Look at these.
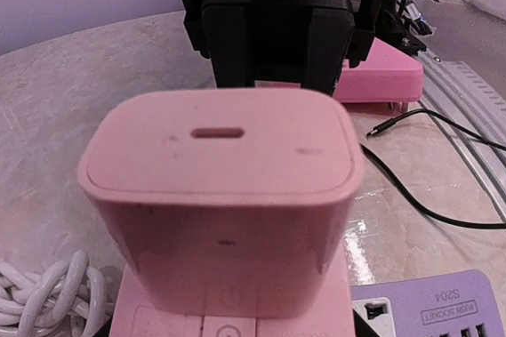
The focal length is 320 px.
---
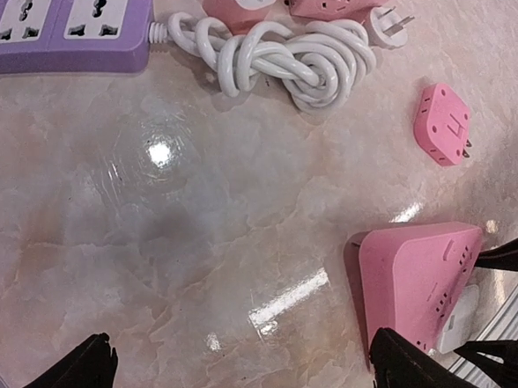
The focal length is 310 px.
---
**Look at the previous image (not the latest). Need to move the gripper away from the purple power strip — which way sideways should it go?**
Left

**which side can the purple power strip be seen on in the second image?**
Left

